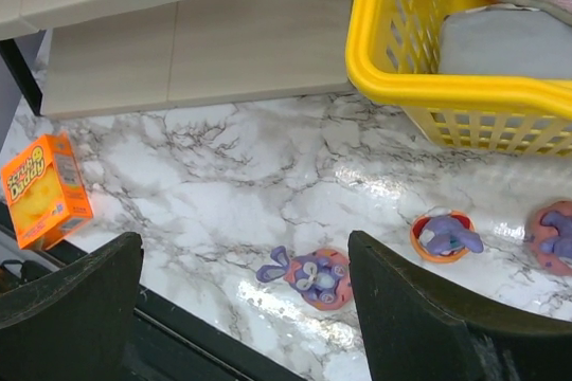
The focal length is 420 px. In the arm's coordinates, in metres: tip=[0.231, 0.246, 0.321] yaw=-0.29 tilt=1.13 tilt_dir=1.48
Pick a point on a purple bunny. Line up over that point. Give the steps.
Purple bunny: at (444, 236)
Going straight down, the gripper lands at: (374, 263)
Error right in the image ≈ 0.068 m
Error up in the image ≈ 0.016 m
Image right, in the arm's axes = (cos(yaw), sin(yaw)) = (cos(-0.29), sin(-0.29)) = (0.958, -0.286)
Image up, in the arm's axes = (-sin(yaw), cos(yaw)) = (0.286, 0.958)
Move = error right × image right + error up × image up = 0.068 × (0.958, -0.286) + 0.016 × (0.286, 0.958) = (0.070, -0.004) m
Goal = tip + move = (0.231, 0.246) + (0.070, -0.004) = (0.301, 0.242) m
Distance to move = √(0.070² + (-0.004)²) = 0.070 m
Lined up already (within 0.02 m)? 0.070 ≥ 0.02, so no
